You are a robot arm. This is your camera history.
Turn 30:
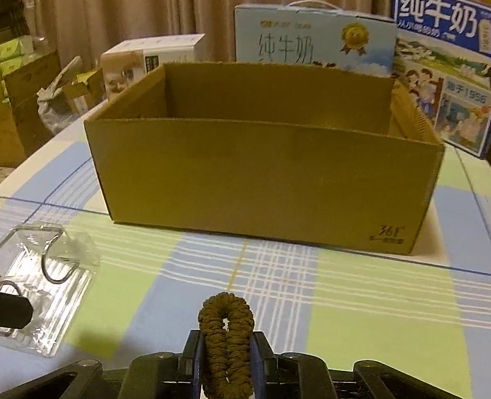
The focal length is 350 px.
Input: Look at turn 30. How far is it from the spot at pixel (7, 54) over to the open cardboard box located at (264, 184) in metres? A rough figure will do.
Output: 1.44 m
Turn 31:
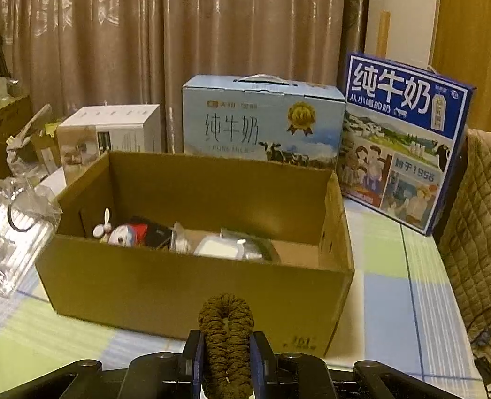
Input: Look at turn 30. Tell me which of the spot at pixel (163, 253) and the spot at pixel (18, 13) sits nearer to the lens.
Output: the spot at pixel (163, 253)
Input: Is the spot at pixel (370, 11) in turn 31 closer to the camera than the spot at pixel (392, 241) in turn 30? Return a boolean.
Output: false
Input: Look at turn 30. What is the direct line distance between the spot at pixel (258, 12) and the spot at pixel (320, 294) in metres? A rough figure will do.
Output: 0.45 m
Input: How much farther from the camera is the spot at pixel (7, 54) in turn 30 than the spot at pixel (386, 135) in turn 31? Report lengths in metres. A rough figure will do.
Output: 0.57 m
